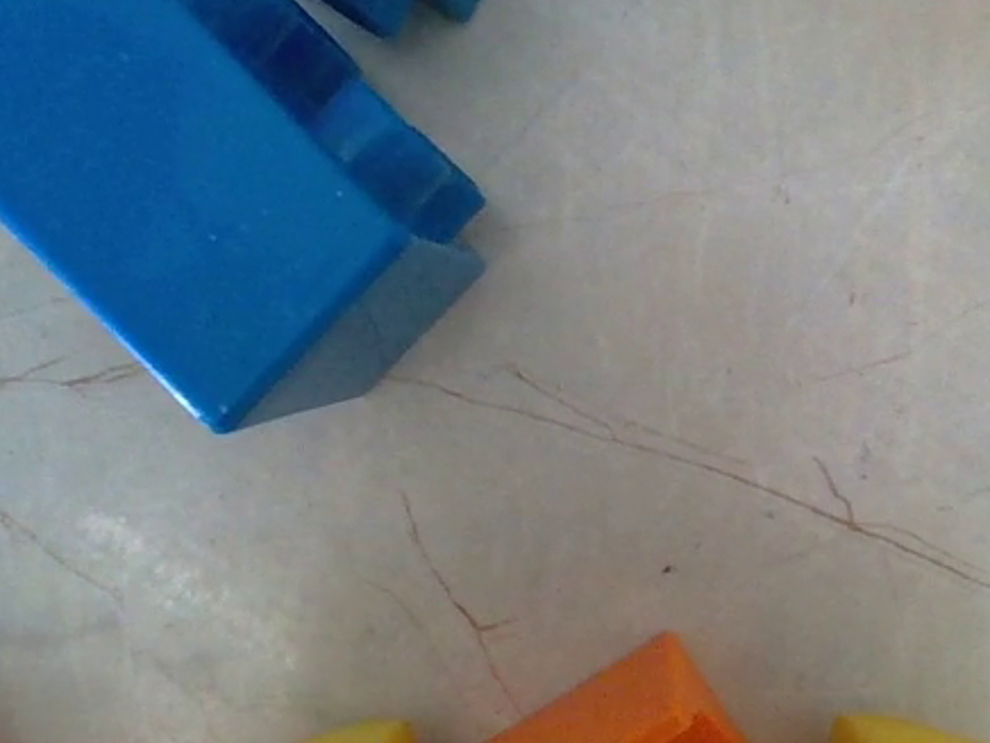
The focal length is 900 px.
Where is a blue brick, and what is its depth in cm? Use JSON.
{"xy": [150, 112], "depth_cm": 5.7}
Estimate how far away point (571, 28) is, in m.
0.085
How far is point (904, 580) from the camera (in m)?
0.090
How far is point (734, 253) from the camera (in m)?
0.087
